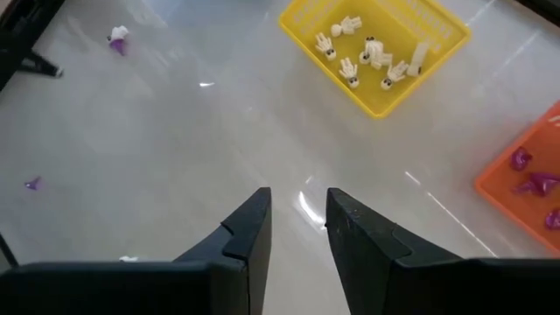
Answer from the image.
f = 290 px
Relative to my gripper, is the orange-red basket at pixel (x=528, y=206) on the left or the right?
Confirmed: right.
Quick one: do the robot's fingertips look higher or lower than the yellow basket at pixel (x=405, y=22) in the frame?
In the frame, the robot's fingertips appear lower than the yellow basket at pixel (x=405, y=22).
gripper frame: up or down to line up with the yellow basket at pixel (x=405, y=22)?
Move up.
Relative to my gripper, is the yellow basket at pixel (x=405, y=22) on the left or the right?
Confirmed: right.
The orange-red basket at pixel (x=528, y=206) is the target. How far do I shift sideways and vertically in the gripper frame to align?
You'd move 0.23 m right and 0.09 m down.
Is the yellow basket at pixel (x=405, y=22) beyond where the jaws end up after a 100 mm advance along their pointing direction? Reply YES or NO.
YES.
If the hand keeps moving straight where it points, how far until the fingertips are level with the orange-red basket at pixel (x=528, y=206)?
I'd say 0.14 m.
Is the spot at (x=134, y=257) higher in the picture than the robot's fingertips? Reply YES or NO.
NO.
